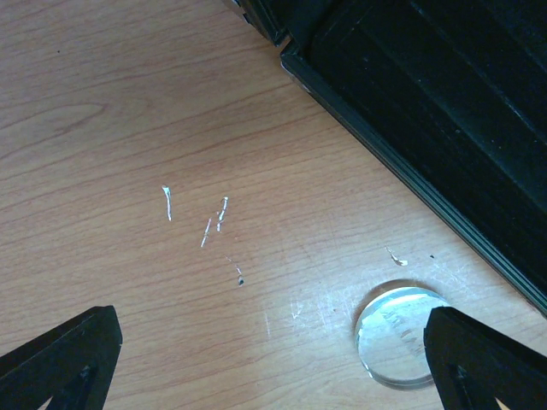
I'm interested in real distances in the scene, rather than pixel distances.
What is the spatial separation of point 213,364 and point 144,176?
11.8 centimetres

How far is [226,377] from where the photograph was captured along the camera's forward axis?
0.664 feet

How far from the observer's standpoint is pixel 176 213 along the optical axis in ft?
0.597

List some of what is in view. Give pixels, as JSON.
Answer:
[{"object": "clear disc", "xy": [400, 335]}]

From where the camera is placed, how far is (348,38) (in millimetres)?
156

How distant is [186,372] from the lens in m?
0.203

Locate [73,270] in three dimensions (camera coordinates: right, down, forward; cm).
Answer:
(-11.3, 3.7, 19.1)

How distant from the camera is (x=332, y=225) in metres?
0.181

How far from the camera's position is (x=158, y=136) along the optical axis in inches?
6.83

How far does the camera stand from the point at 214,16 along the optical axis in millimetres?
161

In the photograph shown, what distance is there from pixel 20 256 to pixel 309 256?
6.52 inches

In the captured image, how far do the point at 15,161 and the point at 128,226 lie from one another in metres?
0.069

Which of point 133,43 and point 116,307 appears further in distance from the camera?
point 116,307

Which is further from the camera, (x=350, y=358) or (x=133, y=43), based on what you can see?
(x=350, y=358)

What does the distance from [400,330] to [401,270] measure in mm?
35

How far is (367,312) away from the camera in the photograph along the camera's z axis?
18.8 cm

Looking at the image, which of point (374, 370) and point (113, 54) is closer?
point (113, 54)

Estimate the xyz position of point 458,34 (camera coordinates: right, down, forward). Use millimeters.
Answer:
(88, -81, 155)
